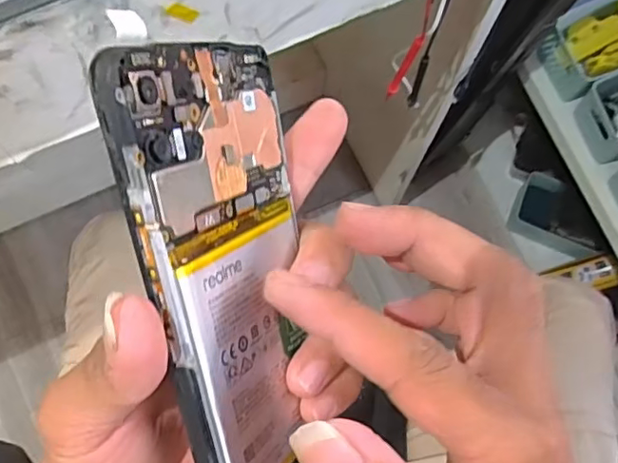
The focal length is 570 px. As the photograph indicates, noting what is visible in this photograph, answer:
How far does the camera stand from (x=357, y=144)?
107.8 centimetres

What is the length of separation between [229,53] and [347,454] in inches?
4.70

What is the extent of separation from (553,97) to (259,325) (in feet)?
2.51

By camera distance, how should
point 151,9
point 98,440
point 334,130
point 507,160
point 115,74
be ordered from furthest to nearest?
point 507,160 → point 151,9 → point 334,130 → point 98,440 → point 115,74

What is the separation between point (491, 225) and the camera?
1062 mm

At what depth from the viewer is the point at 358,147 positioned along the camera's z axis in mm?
1078

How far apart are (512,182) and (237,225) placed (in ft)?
3.19

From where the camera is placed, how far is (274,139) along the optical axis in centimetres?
19.5

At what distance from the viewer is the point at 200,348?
15.7cm

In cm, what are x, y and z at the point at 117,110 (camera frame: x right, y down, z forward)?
(-4.4, -2.7, 13.9)

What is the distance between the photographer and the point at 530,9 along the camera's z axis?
67.9 cm

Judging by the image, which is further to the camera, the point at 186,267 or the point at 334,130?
the point at 334,130

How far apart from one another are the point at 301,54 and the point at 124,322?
3.151 feet

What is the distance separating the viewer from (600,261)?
0.93 meters

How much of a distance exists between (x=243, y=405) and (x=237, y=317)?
1.12 inches

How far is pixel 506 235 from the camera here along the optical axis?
106.0 cm

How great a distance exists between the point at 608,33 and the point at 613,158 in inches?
6.73

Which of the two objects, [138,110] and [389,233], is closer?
[138,110]

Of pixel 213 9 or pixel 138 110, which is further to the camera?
pixel 213 9

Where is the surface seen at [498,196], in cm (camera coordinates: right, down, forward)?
(35.9, -6.1, 108.0)

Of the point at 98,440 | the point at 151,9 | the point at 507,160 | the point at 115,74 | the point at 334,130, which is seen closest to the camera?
the point at 115,74

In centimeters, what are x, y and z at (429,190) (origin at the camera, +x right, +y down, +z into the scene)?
(23.0, -7.2, 109.4)

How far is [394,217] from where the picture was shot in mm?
177
